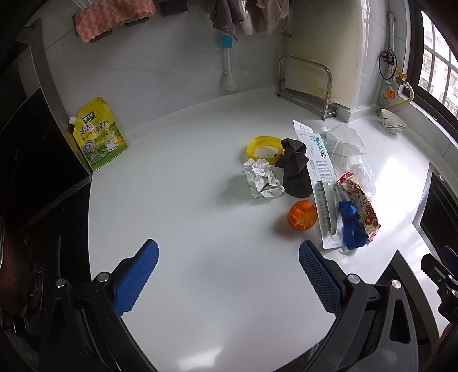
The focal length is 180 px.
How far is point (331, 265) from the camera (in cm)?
7.6
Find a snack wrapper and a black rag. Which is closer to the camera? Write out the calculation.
Snack wrapper: pixel (366, 216), depth ≈ 21.7 cm
Black rag: pixel (293, 160), depth ≈ 26.5 cm
Compare the depths: 21.7 < 26.5
Closer: snack wrapper
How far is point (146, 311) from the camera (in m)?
0.181
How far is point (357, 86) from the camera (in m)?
0.298
